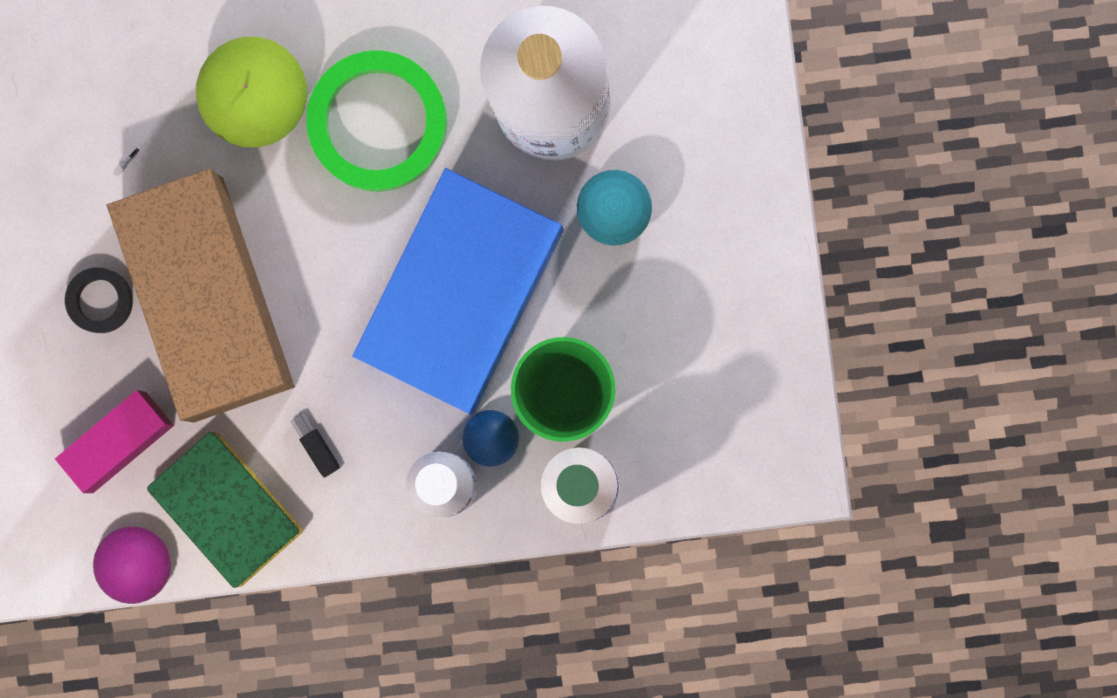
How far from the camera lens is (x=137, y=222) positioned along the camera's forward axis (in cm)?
279.7

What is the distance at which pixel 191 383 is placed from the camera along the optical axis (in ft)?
9.159

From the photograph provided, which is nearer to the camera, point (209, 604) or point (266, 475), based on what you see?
point (266, 475)

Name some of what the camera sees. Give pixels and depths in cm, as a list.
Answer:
- box (458, 291): 281.3 cm

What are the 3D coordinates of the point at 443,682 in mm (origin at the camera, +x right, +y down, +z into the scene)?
(-105, 305, 3466)

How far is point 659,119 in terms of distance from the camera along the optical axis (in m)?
2.874

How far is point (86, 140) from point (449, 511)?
16.05 inches

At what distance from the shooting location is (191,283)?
2794 mm

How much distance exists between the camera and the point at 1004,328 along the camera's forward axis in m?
3.464

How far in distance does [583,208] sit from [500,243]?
6.9 cm

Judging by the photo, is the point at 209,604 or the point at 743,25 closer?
the point at 743,25

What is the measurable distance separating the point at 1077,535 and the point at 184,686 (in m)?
0.827

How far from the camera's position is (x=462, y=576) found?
3469 millimetres

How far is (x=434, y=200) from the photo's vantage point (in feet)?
9.239

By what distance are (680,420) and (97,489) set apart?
44.5cm

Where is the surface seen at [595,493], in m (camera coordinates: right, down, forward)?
(0.026, 0.103, 2.694)

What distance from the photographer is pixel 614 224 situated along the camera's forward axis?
110.99 inches
